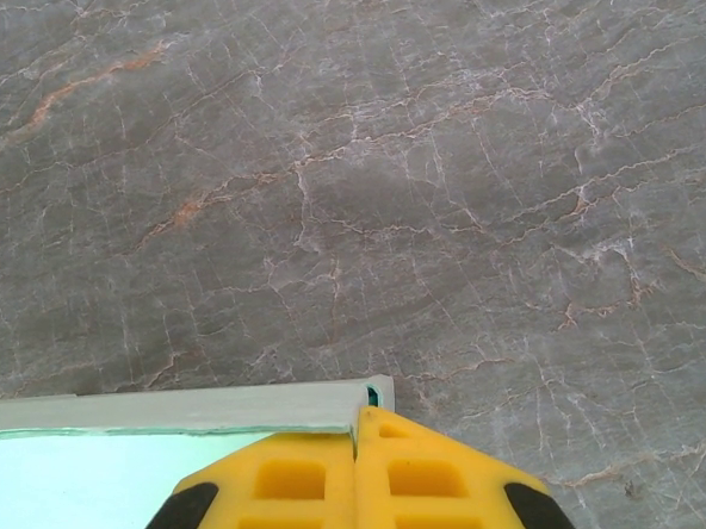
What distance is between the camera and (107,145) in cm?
25.6

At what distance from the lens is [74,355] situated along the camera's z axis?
23.2 centimetres

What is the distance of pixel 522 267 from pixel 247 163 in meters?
0.148

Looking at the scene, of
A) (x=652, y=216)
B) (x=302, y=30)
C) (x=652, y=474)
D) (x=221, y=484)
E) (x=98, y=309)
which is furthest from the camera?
(x=302, y=30)

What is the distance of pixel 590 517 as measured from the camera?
19.1cm

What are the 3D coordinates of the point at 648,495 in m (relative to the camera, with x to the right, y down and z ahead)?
(0.122, 0.095, 0.191)

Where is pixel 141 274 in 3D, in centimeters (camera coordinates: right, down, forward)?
(-10.7, 0.5, 23.7)

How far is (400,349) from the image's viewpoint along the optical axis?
21.5 cm

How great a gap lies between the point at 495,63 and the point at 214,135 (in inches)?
6.07

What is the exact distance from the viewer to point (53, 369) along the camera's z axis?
231 mm

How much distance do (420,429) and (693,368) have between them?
0.181 m

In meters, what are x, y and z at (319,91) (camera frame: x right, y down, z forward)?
(-0.018, -0.093, 0.249)

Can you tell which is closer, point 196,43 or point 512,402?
point 512,402

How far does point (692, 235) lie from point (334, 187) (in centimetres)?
17.0

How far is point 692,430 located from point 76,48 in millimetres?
373

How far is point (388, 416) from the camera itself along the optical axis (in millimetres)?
86

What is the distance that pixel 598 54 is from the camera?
23.6cm

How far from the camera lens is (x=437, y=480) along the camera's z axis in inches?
2.86

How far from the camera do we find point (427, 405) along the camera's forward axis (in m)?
0.208

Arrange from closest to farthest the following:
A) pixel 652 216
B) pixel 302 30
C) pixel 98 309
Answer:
pixel 652 216
pixel 98 309
pixel 302 30

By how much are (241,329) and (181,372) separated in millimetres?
35

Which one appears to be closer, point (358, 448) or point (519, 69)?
point (358, 448)
